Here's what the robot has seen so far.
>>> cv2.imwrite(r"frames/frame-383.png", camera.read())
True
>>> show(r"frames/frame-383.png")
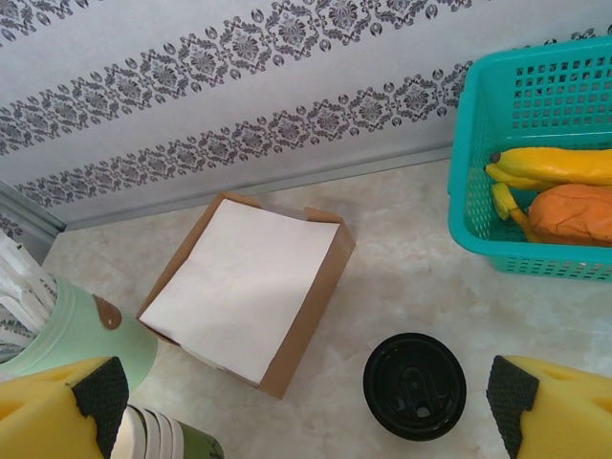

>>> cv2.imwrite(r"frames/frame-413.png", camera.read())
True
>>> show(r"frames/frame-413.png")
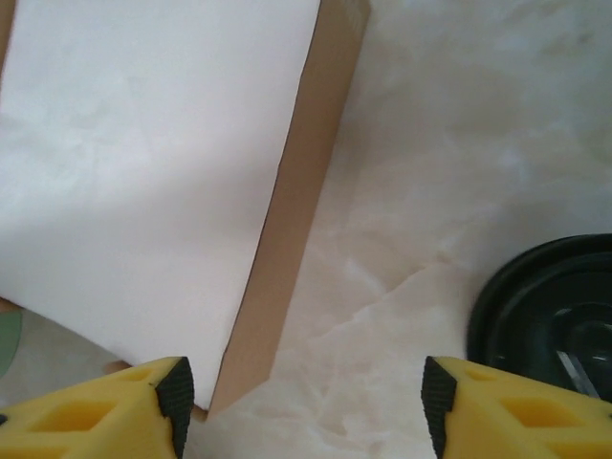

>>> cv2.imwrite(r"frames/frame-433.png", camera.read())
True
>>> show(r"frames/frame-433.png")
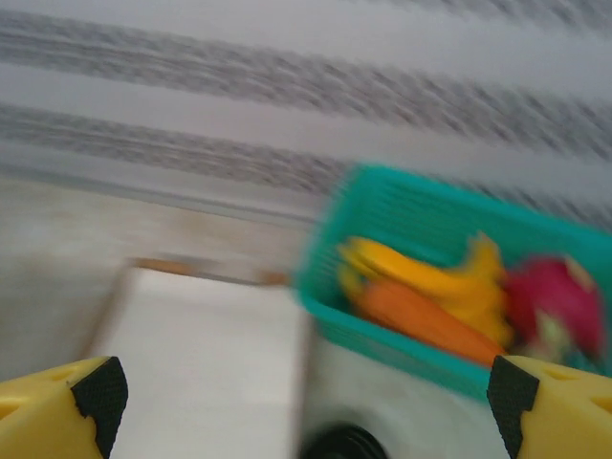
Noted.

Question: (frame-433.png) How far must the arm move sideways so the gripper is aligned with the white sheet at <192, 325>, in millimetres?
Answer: 121 millimetres left.

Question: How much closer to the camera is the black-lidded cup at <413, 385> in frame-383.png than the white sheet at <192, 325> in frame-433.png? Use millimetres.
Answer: 56 millimetres.

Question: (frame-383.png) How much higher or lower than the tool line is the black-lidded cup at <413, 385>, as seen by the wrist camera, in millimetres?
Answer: 205 millimetres down.

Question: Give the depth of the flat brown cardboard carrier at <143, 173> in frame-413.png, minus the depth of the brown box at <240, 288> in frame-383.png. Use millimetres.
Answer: -272 millimetres.

